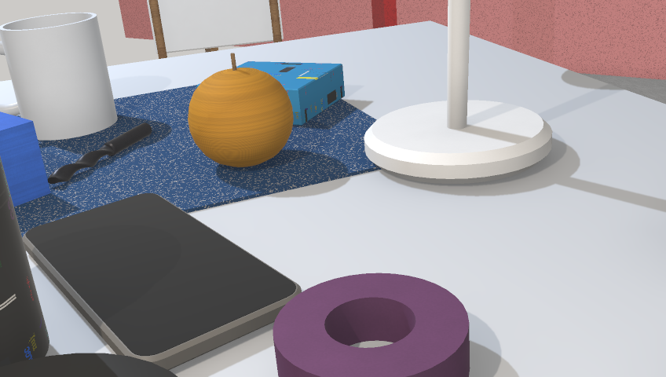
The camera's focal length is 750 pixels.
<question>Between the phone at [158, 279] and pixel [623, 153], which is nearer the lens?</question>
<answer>the phone at [158, 279]</answer>
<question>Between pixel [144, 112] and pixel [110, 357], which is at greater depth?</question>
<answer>pixel [144, 112]</answer>
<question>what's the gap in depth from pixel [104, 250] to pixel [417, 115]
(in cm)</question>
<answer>roughly 12.1 centimetres</answer>
